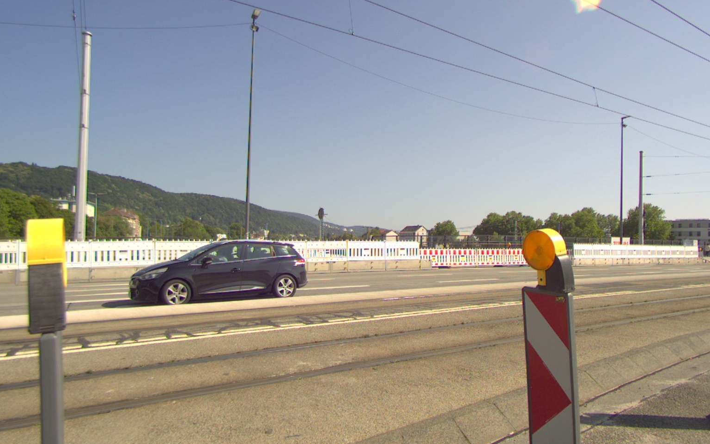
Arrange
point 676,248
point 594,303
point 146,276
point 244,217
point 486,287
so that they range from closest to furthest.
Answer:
1. point 594,303
2. point 146,276
3. point 486,287
4. point 244,217
5. point 676,248

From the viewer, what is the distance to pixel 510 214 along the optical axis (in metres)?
67.6

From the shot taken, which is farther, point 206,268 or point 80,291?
point 80,291

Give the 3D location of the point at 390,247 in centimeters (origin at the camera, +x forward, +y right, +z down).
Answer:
(2332, 177, 126)

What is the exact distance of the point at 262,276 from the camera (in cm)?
1103

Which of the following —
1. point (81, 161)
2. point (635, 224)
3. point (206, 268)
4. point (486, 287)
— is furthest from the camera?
point (635, 224)

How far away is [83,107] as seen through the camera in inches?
745

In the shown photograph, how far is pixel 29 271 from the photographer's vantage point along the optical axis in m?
15.6

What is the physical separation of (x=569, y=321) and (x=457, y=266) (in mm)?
16064

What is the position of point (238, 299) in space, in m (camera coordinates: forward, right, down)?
(9.33, -2.40, 1.53)

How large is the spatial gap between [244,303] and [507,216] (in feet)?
209

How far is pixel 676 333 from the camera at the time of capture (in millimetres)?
6204

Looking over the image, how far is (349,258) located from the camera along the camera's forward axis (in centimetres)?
2195

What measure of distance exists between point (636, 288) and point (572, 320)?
571 cm

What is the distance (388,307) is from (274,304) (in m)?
2.19

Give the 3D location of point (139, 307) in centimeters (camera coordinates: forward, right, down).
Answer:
(811, -387, 149)

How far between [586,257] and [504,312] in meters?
27.1

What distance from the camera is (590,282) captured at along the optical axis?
530 inches

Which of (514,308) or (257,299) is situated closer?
(514,308)

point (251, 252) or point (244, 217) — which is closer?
point (251, 252)

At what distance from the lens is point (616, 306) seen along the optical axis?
873cm

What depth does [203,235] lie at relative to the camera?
735 inches

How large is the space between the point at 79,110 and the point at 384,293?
16.1 meters
